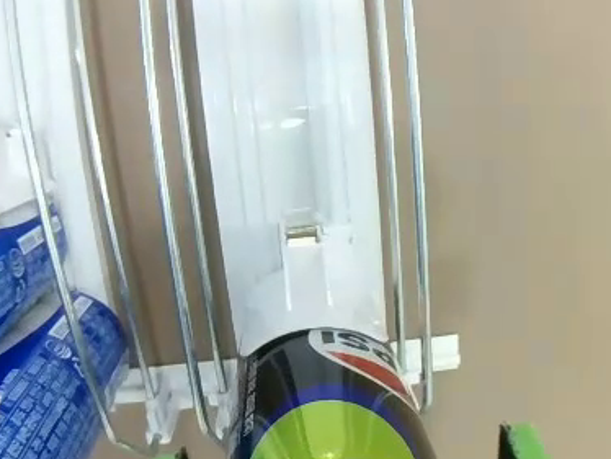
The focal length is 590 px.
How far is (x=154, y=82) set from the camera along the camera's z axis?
0.739 feet

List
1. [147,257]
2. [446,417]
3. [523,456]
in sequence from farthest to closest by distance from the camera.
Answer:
1. [446,417]
2. [147,257]
3. [523,456]

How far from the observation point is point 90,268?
23.6 centimetres

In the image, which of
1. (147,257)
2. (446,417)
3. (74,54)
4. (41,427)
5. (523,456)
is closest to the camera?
(523,456)

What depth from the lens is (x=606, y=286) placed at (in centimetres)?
25.6

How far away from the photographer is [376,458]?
11.4cm

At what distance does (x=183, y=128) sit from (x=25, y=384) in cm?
11.6

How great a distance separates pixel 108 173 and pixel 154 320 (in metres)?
0.066

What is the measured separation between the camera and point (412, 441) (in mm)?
124

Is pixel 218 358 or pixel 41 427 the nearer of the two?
pixel 41 427

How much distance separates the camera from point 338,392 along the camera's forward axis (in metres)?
0.138

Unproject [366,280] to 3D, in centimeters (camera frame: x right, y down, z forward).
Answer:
(2.5, 2.1, 24.1)

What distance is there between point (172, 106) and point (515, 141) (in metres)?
0.142

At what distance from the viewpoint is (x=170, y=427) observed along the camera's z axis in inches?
10.01

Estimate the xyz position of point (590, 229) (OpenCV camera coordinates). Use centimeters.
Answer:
(13.0, -0.2, 24.9)

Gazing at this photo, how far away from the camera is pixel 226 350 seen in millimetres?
251

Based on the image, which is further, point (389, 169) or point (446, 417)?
point (446, 417)

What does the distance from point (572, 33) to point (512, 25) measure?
0.094 feet

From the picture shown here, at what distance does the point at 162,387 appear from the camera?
25.1 centimetres

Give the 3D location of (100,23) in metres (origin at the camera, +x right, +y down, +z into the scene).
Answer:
(-0.082, -0.084, 0.219)

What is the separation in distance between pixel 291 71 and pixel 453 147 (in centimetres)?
7.3

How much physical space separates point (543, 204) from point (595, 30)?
0.082 meters

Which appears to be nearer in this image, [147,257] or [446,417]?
[147,257]
